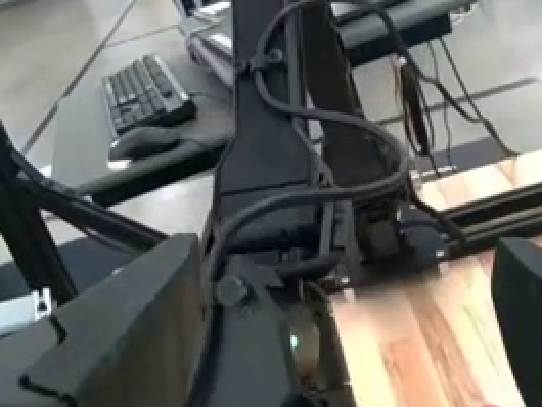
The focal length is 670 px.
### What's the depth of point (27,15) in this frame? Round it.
Approximately 507 centimeters

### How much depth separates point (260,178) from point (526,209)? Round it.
Approximately 40 centimeters

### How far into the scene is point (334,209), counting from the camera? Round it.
Approximately 37 centimeters

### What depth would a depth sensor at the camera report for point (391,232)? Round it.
Approximately 75 centimeters

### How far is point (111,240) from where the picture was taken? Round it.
Approximately 74 centimeters

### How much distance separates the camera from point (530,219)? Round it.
Approximately 75 centimeters

